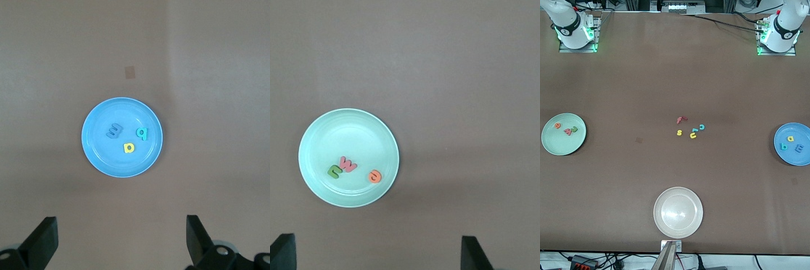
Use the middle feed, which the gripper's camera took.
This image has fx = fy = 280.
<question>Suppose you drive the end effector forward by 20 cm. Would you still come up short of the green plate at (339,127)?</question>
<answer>Yes</answer>
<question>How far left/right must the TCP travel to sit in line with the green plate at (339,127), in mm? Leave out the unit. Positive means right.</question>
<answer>-105</answer>
